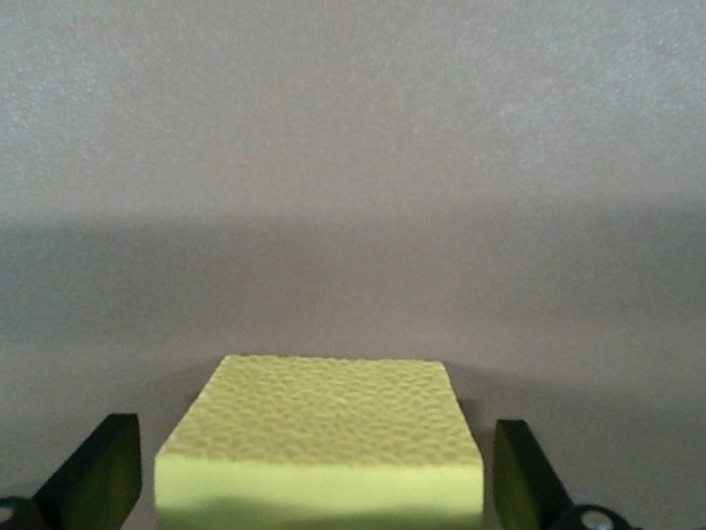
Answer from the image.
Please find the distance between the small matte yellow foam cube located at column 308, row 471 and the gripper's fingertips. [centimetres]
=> About 6.0 cm
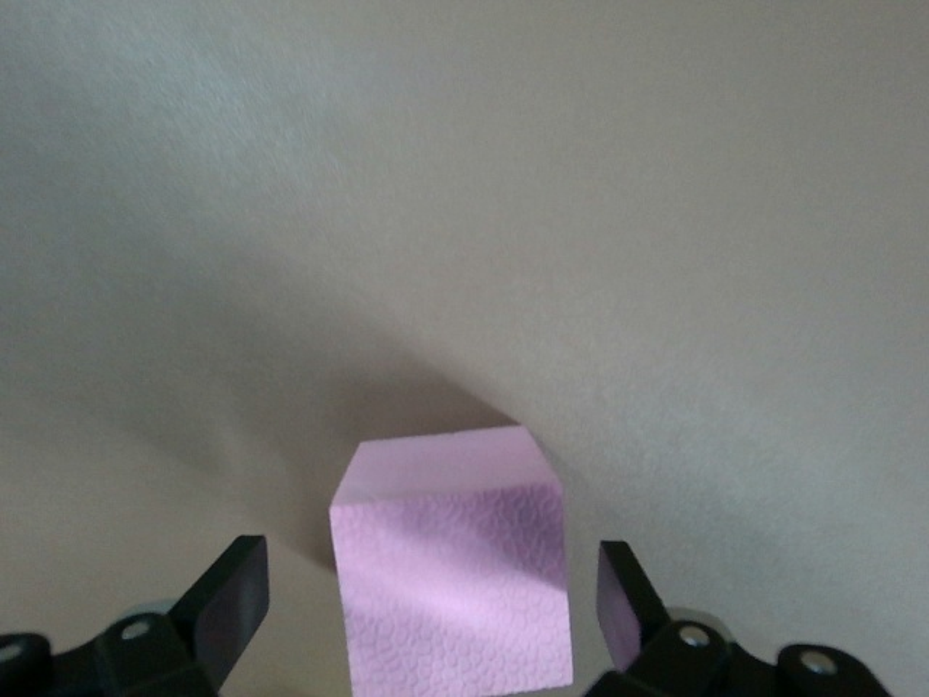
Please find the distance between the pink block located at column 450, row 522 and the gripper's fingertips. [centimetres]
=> About 2.9 cm
